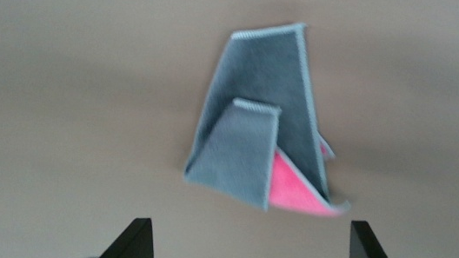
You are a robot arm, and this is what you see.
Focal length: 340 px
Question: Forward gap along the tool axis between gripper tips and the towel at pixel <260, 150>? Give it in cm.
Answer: Only counting the approach direction, the towel at pixel <260, 150> is forward of the fingertip plane by 15.7 cm.

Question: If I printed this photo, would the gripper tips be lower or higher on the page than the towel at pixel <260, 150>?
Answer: The gripper tips are lower in the photo.

